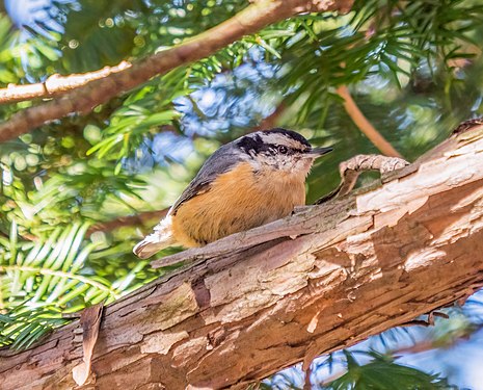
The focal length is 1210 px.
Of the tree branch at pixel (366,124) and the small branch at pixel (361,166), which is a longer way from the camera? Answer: tree branch
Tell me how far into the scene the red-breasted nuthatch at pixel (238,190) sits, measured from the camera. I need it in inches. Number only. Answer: 24.5
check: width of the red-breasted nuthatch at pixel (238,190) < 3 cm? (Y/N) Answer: N.
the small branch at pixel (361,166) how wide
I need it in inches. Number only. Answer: 0.3
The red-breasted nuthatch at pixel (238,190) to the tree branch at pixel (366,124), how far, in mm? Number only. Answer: 84
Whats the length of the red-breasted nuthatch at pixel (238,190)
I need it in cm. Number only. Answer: 11.6
